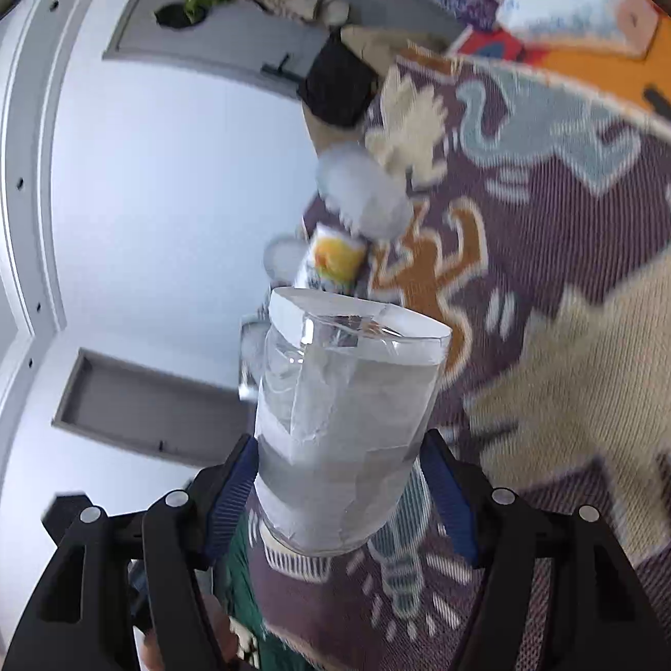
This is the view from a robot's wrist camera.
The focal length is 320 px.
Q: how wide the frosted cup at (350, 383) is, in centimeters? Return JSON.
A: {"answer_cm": 6.0}
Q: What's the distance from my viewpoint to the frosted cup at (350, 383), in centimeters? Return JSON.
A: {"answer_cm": 9.2}
